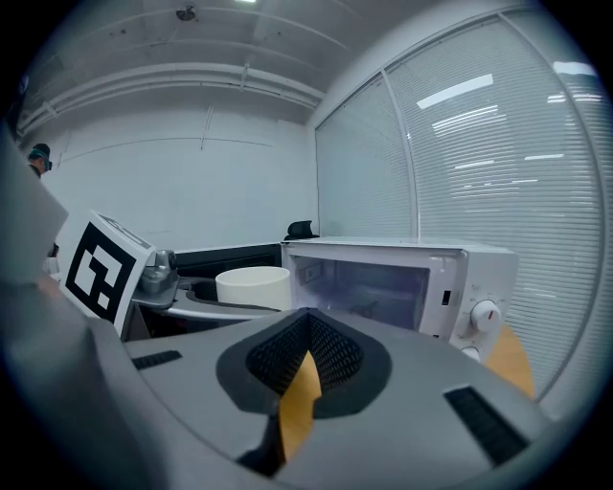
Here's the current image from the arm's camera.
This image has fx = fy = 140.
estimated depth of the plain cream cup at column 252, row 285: 12 centimeters
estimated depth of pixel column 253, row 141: 160 centimeters
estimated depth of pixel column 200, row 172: 134 centimeters
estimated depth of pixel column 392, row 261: 21 centimeters
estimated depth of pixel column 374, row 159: 100 centimeters
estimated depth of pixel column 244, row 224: 160 centimeters
